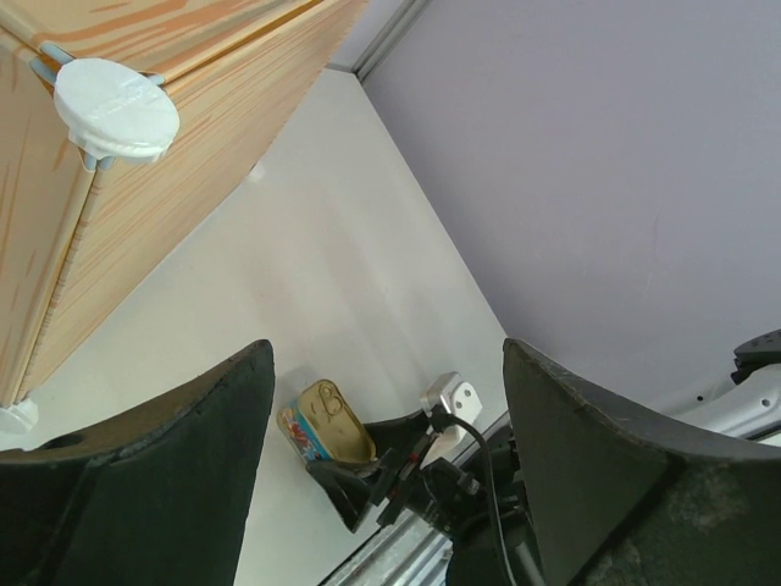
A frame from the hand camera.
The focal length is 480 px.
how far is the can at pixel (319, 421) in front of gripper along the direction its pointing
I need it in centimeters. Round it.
13 centimeters
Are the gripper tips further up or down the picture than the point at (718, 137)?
Down
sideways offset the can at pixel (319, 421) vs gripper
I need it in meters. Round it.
Left 0.07 meters
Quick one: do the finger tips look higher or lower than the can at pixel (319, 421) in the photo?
Higher
